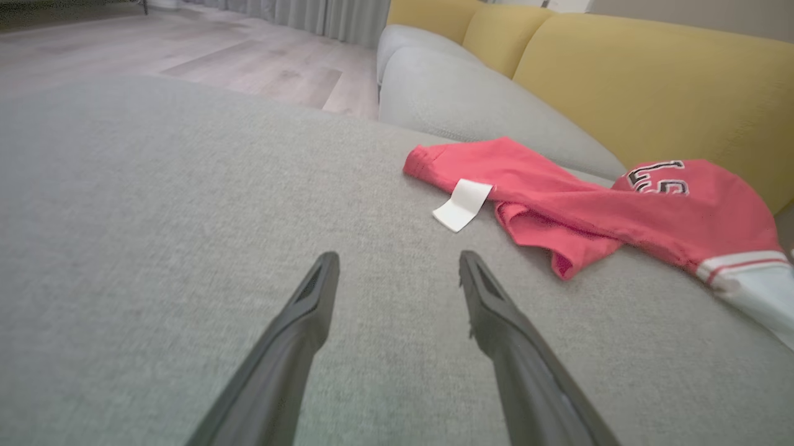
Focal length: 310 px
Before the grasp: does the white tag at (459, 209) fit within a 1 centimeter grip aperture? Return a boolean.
false
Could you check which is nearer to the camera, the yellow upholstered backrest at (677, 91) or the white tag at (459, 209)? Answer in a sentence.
For the yellow upholstered backrest at (677, 91) versus the white tag at (459, 209), closer to the camera is the white tag.
